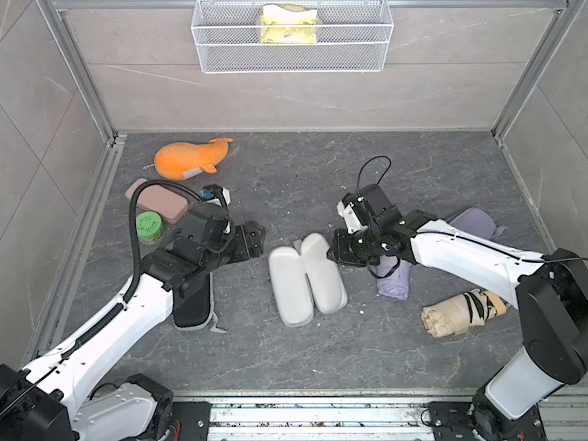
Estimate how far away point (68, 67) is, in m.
1.051
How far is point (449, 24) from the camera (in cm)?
100.1
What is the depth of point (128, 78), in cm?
111.8
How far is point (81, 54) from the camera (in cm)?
105.8
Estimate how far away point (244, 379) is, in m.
0.807
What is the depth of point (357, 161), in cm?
116.7
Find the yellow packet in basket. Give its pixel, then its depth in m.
(281, 23), 0.888 m
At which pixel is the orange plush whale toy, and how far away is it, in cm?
(175, 161), 109.1 cm
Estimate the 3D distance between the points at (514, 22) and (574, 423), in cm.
86.4
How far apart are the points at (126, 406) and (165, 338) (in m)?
0.274
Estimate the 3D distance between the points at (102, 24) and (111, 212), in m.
0.472
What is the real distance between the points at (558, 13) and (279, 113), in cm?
73.2
